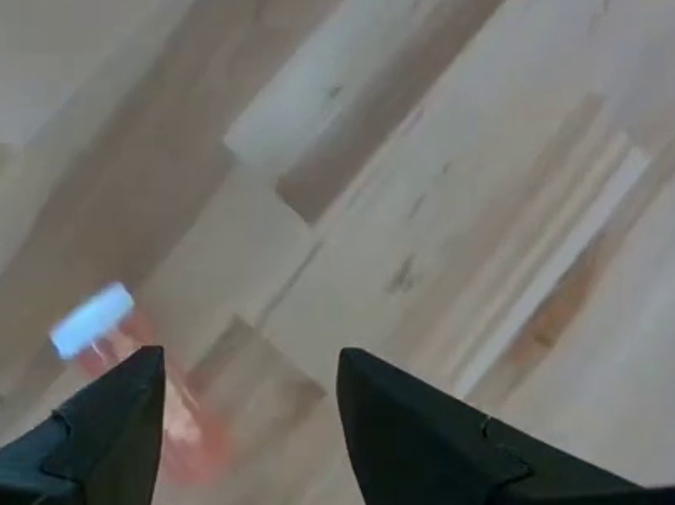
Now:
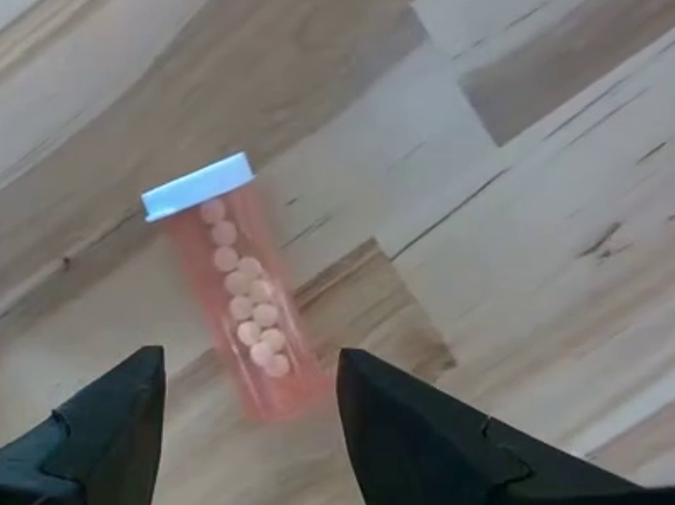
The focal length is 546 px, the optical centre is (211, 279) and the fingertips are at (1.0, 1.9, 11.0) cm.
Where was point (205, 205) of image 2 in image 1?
[104, 330]
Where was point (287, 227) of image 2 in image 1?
[170, 328]
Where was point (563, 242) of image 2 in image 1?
[376, 282]
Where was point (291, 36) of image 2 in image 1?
[135, 186]
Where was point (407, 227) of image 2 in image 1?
[260, 301]
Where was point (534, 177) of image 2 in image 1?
[342, 241]
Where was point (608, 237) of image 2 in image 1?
[406, 270]
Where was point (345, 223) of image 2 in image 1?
[213, 313]
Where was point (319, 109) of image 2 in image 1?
[171, 235]
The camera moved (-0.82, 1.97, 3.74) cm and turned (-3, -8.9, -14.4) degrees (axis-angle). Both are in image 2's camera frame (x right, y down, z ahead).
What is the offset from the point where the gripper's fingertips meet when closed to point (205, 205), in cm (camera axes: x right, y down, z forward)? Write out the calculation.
In image 1: (104, 330)
Lens distortion: small
Corrected for the turn = (104, 330) rotated by (3, 8.9, 14.4) degrees = (184, 284)
Parallax in y = 284 − 205 = 79 px
Pixels from centre = 284 − 279 = 5 px
Depth = (focal length × move down − pixels from centre × move ahead) / parallax = (546 × 1.97 − 5 × 3.74) / 79 = (1075.62 − 18.7) / 79 = 1056.92 / 79 = 13.4 cm
Right of the camera = (x − centre x) × depth / focal length = (205 − 211) × 13.4 / 546 = -0.1 cm
Down from the camera = (y − centre y) × depth / focal length = (205 − 279) × 13.4 / 546 = -1.8 cm
From the fingertips = (right, down, depth) − fingertips = (-0.1, -1.8, 13.4) − (1.0, 1.9, 11.0) = (-1.1, -3.7, 2.4) cm
Between the fingers? no
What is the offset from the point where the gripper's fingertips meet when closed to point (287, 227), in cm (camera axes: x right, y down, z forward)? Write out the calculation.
In image 1: (170, 328)
Lens distortion: small
Corrected for the turn = (170, 328) rotated by (3, 8.9, 14.4) degrees = (247, 298)
Parallax in y = 298 − 227 = 71 px
Pixels from centre = 298 − 279 = 19 px
Depth = (focal length × move down − pixels from centre × move ahead) / parallax = (546 × 1.97 − 19 × 3.74) / 71 = (1075.62 − 71.06) / 71 = 1004.56 / 71 = 14.1 cm
Right of the camera = (x − centre x) × depth / focal length = (287 − 211) × 14.1 / 546 = 2.0 cm
Down from the camera = (y − centre y) × depth / focal length = (227 − 279) × 14.1 / 546 = -1.3 cm
From the fingertips = (right, down, depth) − fingertips = (2.0, -1.3, 14.1) − (1.0, 1.9, 11.0) = (1.0, -3.2, 3.1) cm
Between the fingers? no
